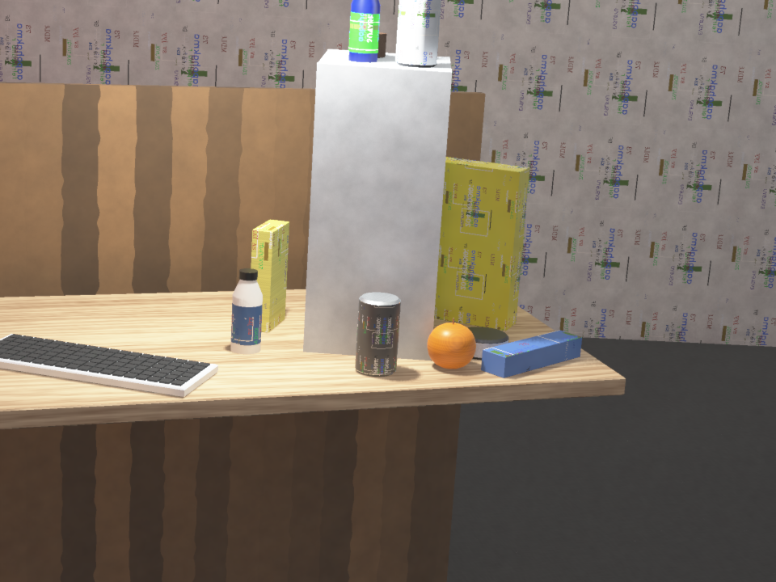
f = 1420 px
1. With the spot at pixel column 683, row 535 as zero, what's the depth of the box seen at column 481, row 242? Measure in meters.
Around -0.97 m
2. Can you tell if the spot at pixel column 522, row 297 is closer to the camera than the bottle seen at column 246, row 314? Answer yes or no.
No
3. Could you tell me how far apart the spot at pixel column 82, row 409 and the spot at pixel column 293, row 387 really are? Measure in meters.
Around 0.32 m
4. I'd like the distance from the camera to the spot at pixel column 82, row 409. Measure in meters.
Around 2.03 m
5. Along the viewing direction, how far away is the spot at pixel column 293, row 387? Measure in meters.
Around 2.16 m
